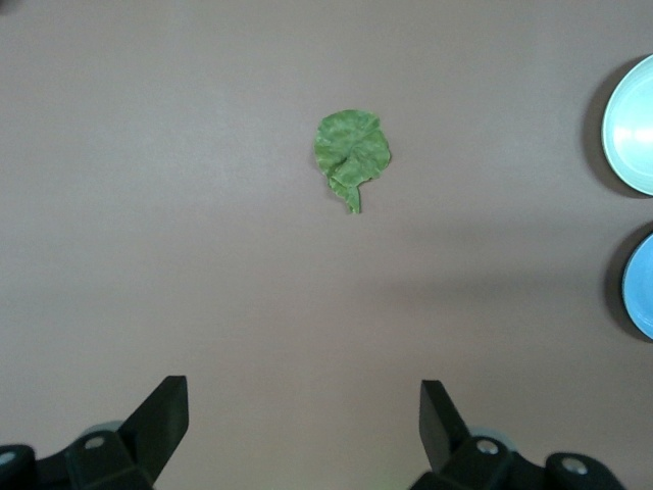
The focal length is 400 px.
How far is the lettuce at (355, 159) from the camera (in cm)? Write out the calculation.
True size ≈ 10.3 cm
Endpoints: (323, 172), (389, 146)
Size in the image = √((389 − 323)² + (172 − 146)²) = 71 px
Distance from the camera = focal length × true size / size in the image = 400 × 10.3 / 71 = 58.0 cm
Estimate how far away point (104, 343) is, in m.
0.648
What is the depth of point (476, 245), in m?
0.596
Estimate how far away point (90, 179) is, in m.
0.607
